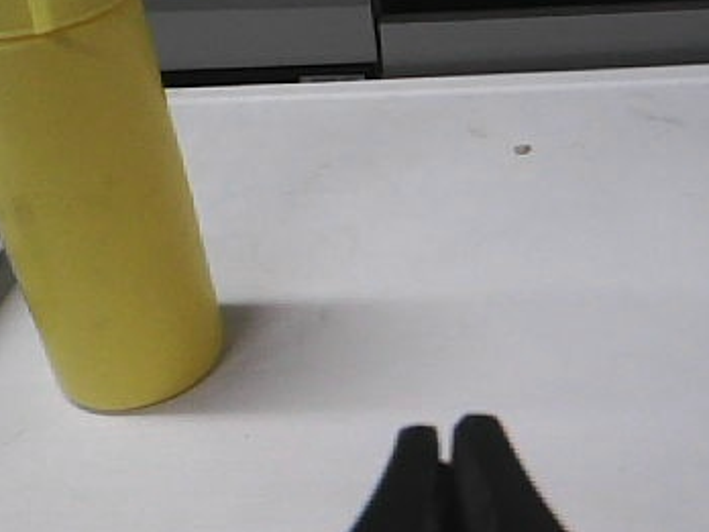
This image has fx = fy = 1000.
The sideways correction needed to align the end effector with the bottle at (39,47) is 5 inches left.
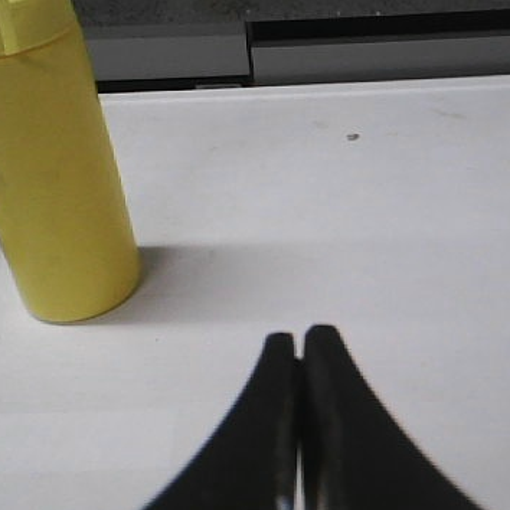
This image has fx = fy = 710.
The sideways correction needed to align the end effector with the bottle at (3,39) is 5 inches left.
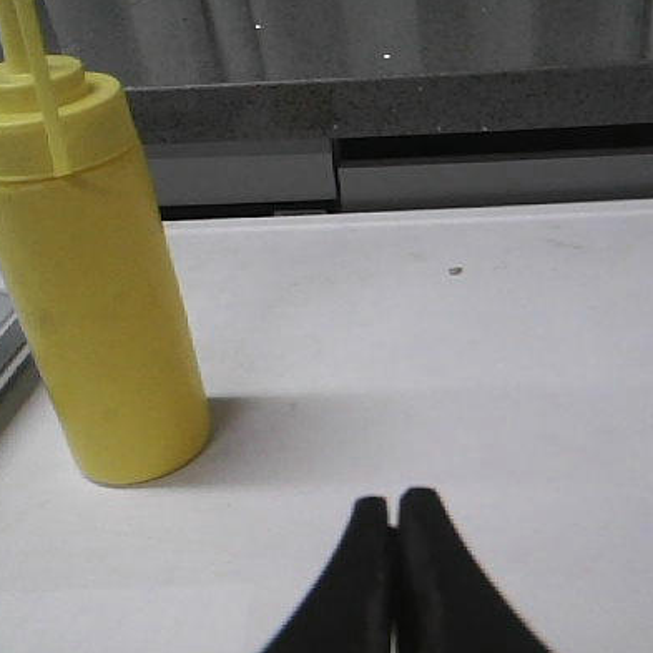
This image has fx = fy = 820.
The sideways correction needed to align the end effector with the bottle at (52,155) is 5 inches left.
